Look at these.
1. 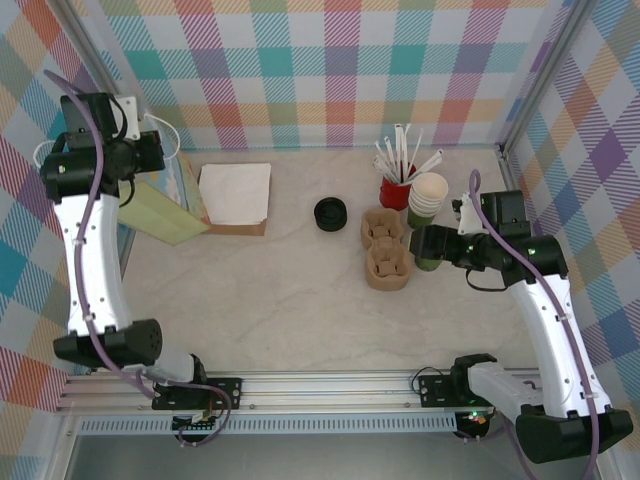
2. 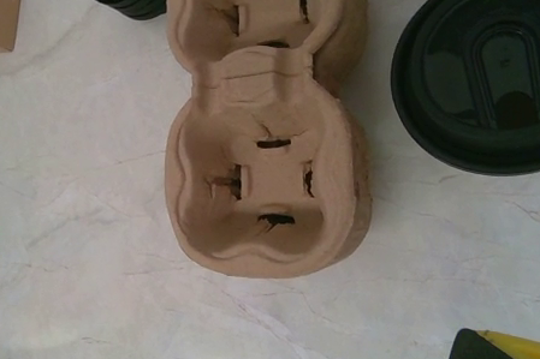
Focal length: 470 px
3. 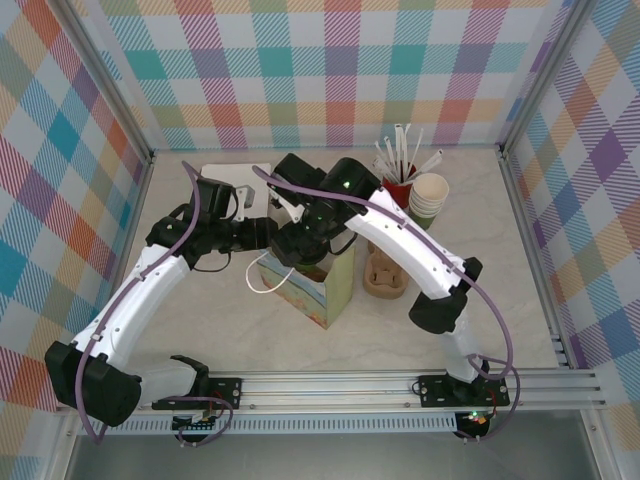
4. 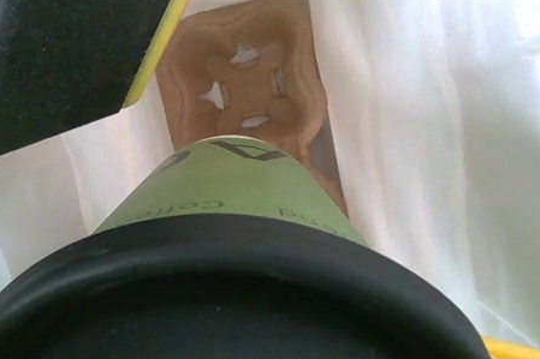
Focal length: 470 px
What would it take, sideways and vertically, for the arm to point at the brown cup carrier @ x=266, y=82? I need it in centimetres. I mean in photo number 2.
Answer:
right 2.8, then up 0.8
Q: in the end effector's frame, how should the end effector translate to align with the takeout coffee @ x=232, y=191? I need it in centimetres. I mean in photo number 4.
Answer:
right 0.3, then up 3.2
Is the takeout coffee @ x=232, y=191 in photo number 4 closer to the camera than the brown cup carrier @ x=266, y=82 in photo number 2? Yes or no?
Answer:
yes
